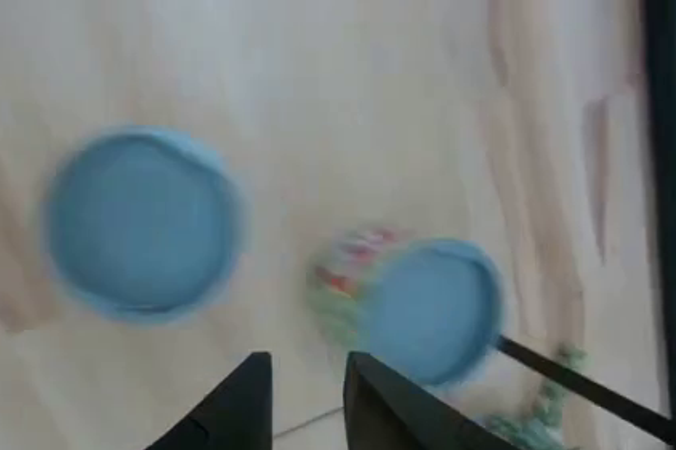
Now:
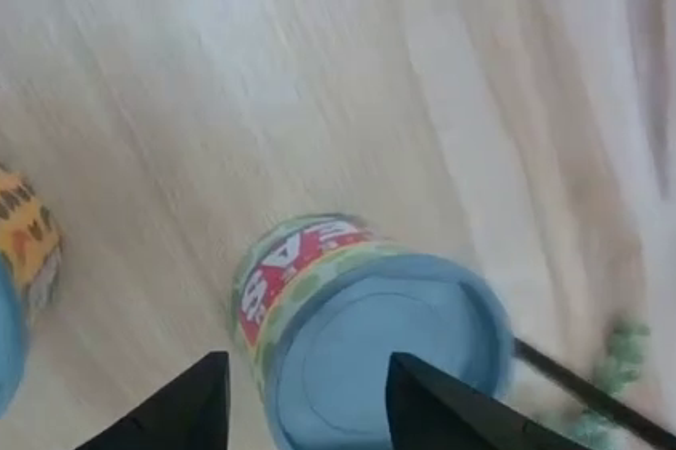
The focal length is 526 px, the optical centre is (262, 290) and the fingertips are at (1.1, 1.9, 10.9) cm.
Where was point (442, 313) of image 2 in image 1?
[461, 288]
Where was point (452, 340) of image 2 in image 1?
[464, 310]
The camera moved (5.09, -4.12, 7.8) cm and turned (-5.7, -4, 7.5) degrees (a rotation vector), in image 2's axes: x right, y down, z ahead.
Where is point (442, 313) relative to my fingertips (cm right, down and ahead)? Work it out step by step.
Match in image 1: (461, 288)
Lens distortion: small
Without the rotation = (461, 288) rotated by (5.7, 4, -7.5) degrees = (500, 205)
Shift in y = 205 − 313 = -108 px
Pixels from centre = 205 − 290 = -85 px
Depth = (focal length × move down − pixels from centre × move ahead) / shift = (526 × (-4.12) − (-85) × 7.8) / (-108) = (-2167.12 − (-663)) / (-108) = -1504.12 / (-108) = 13.9 cm
Right of the camera = (x − centre x) × depth / focal length = (442 − 262) × 13.9 / 526 = 4.8 cm
Down from the camera = (y − centre y) × depth / focal length = (313 − 290) × 13.9 / 526 = 0.6 cm
Offset = (right, down, depth) − fingertips = (4.8, 0.6, 13.9) − (1.1, 1.9, 10.9) = (3.7, -1.3, 3.0) cm
Between the fingers? no
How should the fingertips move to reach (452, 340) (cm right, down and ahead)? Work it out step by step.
Match in image 1: (464, 310)
Lens distortion: small
Without the rotation = (464, 310) rotated by (5.7, 4, -7.5) degrees = (506, 228)
Shift in y = 228 − 340 = -112 px
Pixels from centre = 228 − 290 = -62 px
Depth = (focal length × move down − pixels from centre × move ahead) / shift = (526 × (-4.12) − (-62) × 7.8) / (-112) = (-2167.12 − (-483.6)) / (-112) = -1683.52 / (-112) = 15.0 cm
Right of the camera = (x − centre x) × depth / focal length = (452 − 262) × 15.0 / 526 = 5.4 cm
Down from the camera = (y − centre y) × depth / focal length = (340 − 290) × 15.0 / 526 = 1.4 cm
Offset = (right, down, depth) − fingertips = (5.4, 1.4, 15.0) − (1.1, 1.9, 10.9) = (4.3, -0.5, 4.1) cm
Between the fingers? no
